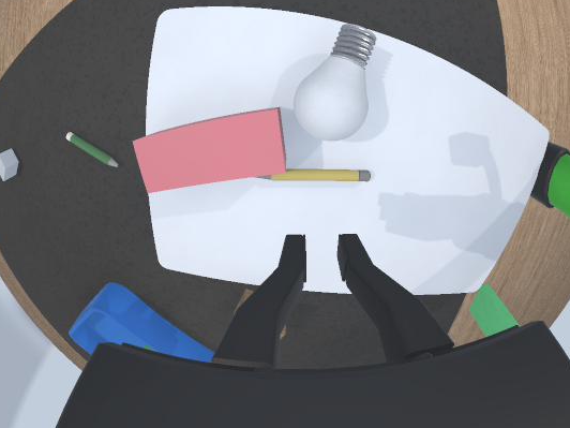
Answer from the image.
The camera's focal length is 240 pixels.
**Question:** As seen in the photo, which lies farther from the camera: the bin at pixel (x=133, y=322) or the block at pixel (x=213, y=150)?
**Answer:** the bin

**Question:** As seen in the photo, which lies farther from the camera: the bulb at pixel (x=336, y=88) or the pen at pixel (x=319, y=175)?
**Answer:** the pen

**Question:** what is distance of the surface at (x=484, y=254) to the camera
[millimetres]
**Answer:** around 239 millimetres

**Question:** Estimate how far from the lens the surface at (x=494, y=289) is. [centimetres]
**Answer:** around 130.7 centimetres

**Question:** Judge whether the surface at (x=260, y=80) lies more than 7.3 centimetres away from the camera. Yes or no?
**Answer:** yes

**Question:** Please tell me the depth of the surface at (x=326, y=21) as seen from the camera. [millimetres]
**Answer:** around 137 millimetres

